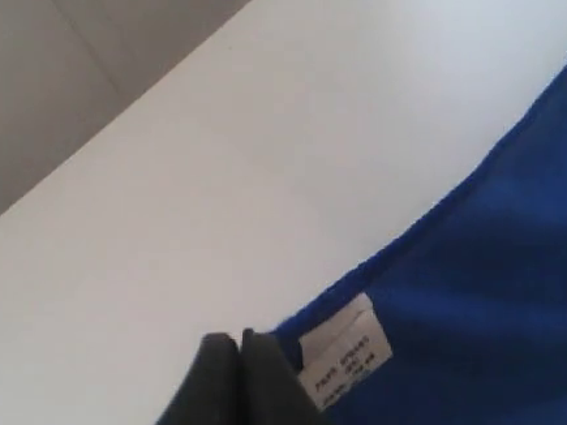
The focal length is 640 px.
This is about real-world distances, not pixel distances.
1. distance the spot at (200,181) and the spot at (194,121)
0.090 meters
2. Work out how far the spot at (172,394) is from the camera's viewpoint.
0.551 meters
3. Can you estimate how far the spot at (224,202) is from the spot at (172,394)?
0.197 meters
